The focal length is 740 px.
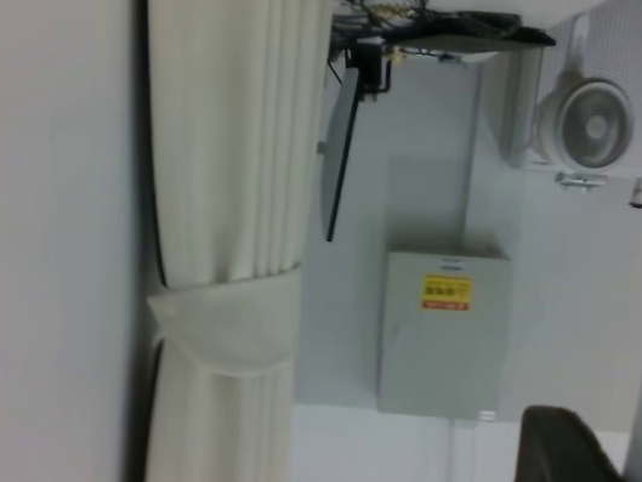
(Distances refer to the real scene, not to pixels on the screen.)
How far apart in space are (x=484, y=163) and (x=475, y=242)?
0.306m

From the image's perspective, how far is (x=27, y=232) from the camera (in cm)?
49.3

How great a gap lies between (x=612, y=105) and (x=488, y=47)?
1.009 m

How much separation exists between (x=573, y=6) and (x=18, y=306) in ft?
3.484

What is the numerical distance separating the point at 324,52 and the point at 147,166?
21.8cm

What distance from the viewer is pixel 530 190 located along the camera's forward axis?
2.854m

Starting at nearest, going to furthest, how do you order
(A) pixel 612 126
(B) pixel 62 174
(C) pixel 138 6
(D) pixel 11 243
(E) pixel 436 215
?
(D) pixel 11 243
(B) pixel 62 174
(C) pixel 138 6
(A) pixel 612 126
(E) pixel 436 215

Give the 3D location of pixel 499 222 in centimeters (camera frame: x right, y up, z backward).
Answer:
(69.0, 7.0, -287.4)

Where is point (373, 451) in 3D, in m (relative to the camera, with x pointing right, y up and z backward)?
(0.216, -0.873, -3.055)

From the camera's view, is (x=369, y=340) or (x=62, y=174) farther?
(x=369, y=340)

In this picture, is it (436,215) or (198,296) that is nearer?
(198,296)

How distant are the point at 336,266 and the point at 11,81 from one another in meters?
2.490

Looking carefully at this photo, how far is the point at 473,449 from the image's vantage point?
305.0cm

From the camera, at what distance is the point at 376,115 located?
282.8 cm

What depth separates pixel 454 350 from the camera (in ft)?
9.631

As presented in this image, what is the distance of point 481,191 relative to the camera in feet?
9.374

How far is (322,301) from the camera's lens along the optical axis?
9.701 feet

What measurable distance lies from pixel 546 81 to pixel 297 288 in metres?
2.025

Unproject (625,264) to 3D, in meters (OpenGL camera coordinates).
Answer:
(1.182, -0.091, -2.901)

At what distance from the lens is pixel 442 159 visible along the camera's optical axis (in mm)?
2843

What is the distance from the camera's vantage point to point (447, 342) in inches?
115.40

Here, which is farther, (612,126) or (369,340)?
(369,340)

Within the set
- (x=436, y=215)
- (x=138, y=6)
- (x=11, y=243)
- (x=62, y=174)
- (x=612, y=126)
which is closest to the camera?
(x=11, y=243)
